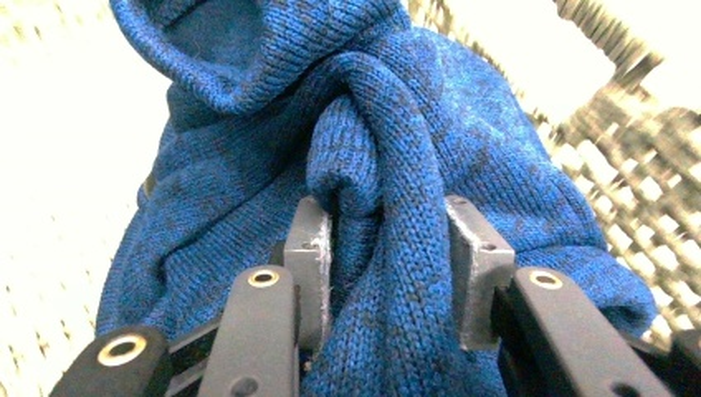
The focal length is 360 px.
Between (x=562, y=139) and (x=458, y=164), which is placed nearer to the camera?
(x=458, y=164)

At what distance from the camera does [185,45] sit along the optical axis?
0.12m

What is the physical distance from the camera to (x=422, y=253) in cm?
7.8

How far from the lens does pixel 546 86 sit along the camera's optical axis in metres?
0.26

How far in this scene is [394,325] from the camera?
74mm

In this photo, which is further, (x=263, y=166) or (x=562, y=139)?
(x=562, y=139)

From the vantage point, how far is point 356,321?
0.08 m

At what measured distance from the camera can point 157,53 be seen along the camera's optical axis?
103mm

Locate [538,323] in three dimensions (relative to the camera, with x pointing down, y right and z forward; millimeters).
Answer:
(21, 32, 61)

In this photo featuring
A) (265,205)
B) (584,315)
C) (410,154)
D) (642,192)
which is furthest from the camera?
(642,192)

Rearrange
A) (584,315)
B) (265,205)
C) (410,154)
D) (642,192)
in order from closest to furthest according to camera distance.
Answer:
(584,315) < (410,154) < (265,205) < (642,192)

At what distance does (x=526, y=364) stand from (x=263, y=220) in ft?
0.26

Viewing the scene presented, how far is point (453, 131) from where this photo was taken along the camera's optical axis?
0.314 ft

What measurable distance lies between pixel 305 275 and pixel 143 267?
0.07 metres

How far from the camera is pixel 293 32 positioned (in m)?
0.09

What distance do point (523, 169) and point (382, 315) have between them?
0.198 ft

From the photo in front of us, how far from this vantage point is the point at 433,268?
76 mm

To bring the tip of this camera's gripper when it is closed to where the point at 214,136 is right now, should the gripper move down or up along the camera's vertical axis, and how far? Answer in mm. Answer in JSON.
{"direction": "up", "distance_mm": 30}

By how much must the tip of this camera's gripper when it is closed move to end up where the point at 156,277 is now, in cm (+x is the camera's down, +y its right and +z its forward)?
(1.8, -7.4, 0.4)

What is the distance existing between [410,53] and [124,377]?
0.303 feet

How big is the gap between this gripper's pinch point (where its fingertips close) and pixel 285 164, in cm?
3.8

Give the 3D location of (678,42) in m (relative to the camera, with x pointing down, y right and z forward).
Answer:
(-0.125, 0.261, 0.284)

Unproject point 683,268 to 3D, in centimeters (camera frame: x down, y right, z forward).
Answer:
(4.3, 20.4, 21.9)

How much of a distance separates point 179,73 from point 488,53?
23.9 centimetres

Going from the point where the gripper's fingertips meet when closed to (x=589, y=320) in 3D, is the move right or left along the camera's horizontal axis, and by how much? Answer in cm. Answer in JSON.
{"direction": "right", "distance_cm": 3.1}

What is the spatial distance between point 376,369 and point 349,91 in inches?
2.65

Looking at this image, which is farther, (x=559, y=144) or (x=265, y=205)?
(x=559, y=144)
